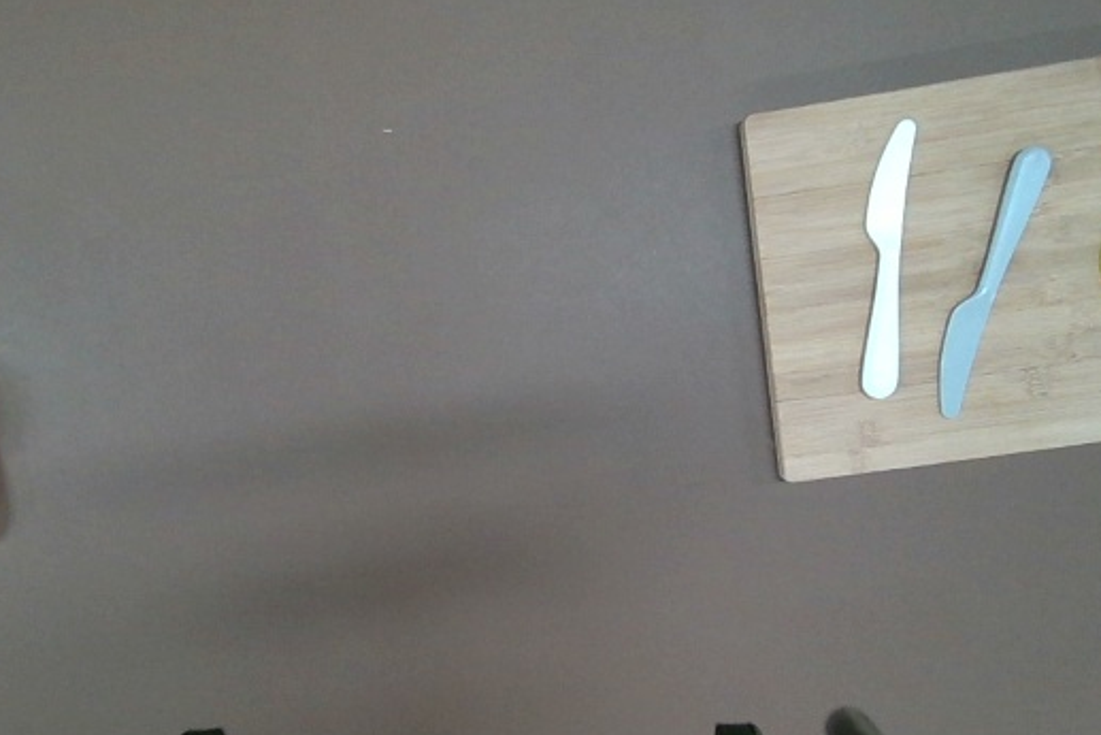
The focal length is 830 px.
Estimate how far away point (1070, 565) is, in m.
0.553
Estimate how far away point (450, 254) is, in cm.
55.4
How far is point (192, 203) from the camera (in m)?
0.560
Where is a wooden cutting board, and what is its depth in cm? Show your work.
Pixel: (1076, 365)
Edge pixels: (966, 80), (1015, 450)
Size in the image = √((1015 - 966)² + (450 - 80)²) = 373 px
Actual size ≈ 23.6 cm
Distance from the camera = focal length × actual size / size in the image = 830 × 23.6 / 373 = 52.5 cm
